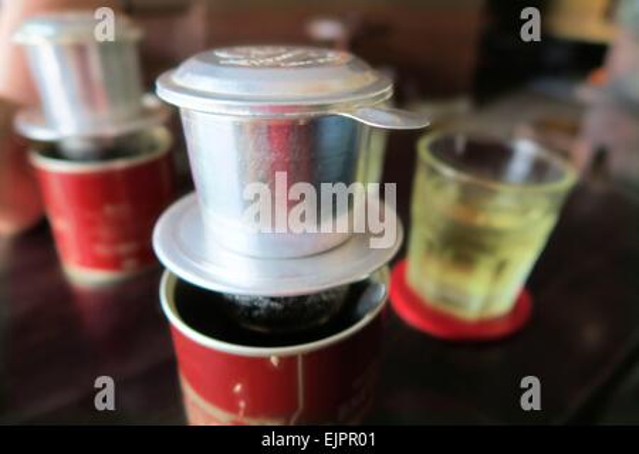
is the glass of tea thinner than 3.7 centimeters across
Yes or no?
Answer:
No.
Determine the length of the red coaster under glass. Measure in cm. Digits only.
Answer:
6.9
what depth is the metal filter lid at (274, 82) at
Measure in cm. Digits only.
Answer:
22.4
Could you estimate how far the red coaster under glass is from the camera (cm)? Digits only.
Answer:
36.2
